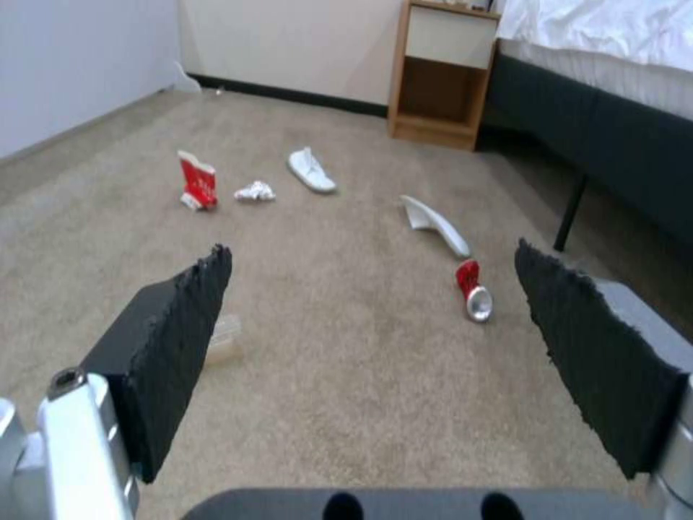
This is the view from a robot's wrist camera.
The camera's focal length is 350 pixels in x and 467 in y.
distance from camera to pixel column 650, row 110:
29 inches
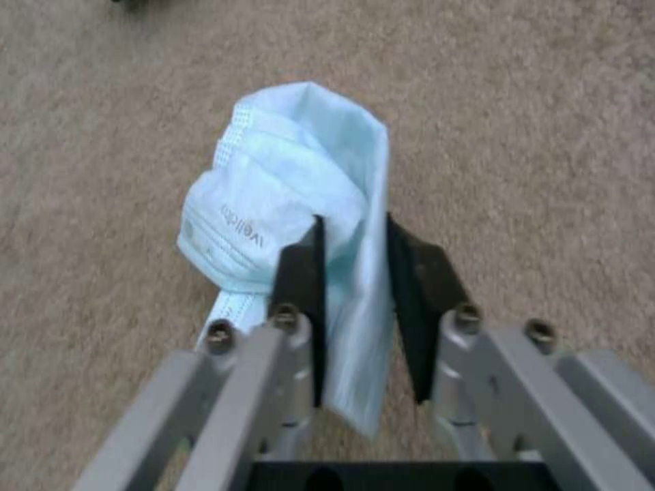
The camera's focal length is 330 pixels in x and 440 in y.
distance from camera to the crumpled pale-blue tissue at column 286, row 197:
5 inches
